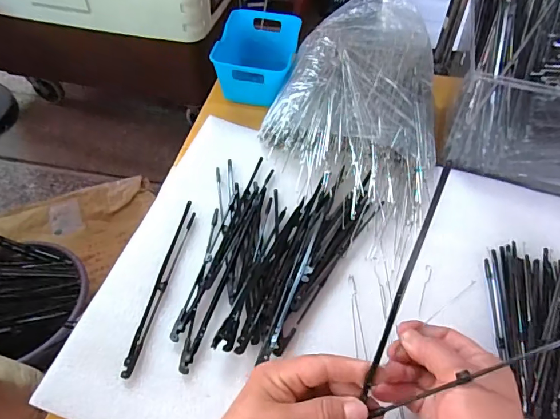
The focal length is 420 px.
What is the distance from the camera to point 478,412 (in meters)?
0.26

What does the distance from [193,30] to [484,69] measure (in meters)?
0.72

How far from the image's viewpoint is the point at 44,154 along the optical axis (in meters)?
1.23

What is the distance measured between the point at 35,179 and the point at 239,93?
0.87 meters

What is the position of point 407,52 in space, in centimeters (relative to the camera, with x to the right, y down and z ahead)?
(17.1, -21.0, 57.3)

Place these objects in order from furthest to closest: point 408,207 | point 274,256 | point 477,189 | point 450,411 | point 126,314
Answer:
point 477,189
point 408,207
point 274,256
point 126,314
point 450,411

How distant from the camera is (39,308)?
81.0 centimetres

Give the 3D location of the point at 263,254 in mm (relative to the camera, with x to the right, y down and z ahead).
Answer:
(-16, 45, 419)

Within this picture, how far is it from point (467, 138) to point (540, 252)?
0.15m

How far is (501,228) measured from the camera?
0.47 m

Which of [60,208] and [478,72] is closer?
[478,72]

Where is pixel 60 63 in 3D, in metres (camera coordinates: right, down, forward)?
(-0.644, -0.428, 1.234)

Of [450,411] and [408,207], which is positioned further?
[408,207]

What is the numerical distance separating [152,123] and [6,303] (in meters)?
0.63

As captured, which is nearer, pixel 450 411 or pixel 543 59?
pixel 450 411

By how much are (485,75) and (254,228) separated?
0.995 feet

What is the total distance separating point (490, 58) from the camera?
0.46 m

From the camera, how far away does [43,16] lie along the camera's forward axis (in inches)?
43.14

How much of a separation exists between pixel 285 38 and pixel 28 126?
3.389ft

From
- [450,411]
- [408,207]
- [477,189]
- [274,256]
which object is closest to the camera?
[450,411]

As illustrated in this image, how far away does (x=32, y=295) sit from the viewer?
32.08 inches

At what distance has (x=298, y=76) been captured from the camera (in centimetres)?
53.2

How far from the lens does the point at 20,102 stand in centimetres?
134.4
